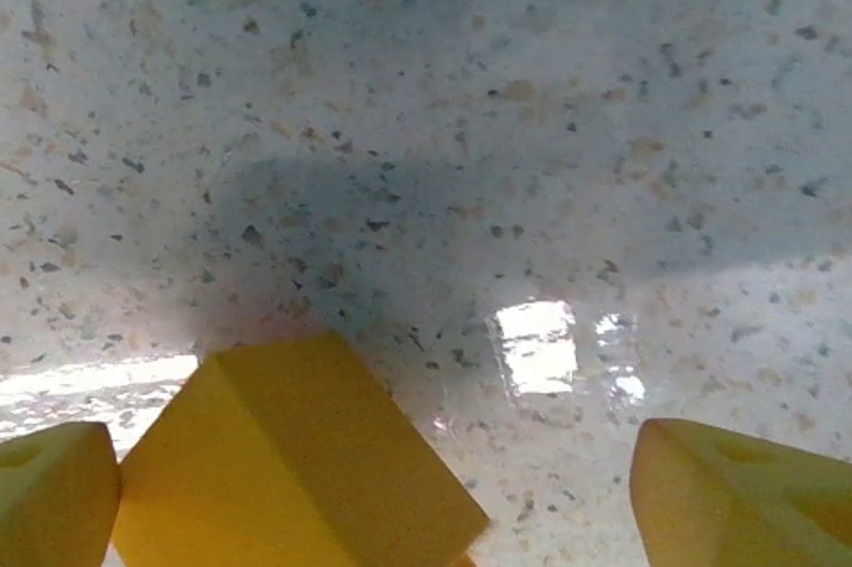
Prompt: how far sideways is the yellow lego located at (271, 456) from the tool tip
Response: left 0.5 inches

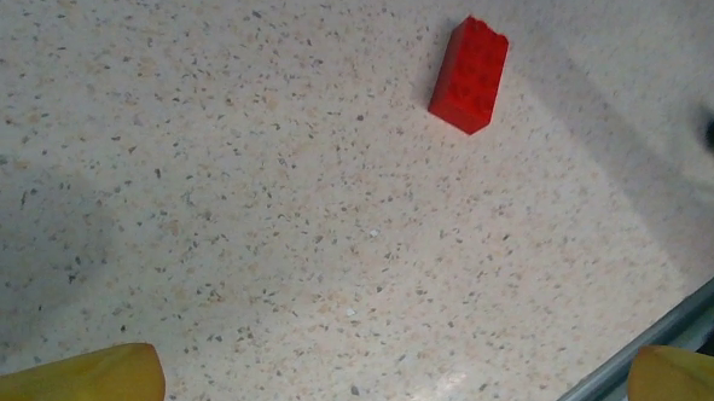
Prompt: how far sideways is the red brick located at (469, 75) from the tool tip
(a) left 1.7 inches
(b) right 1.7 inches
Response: b

